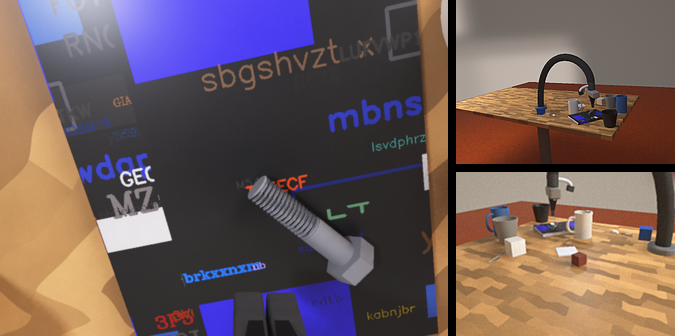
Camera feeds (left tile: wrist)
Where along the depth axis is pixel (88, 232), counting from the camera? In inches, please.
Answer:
around 6.9 inches
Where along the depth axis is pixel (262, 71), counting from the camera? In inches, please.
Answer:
around 5.3 inches
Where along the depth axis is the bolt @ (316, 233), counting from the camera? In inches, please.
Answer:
around 5.4 inches
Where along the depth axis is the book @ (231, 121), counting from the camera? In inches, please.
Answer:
around 5.6 inches
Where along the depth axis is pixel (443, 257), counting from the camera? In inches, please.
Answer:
around 6.7 inches
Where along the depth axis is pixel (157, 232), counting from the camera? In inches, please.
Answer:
around 6.1 inches
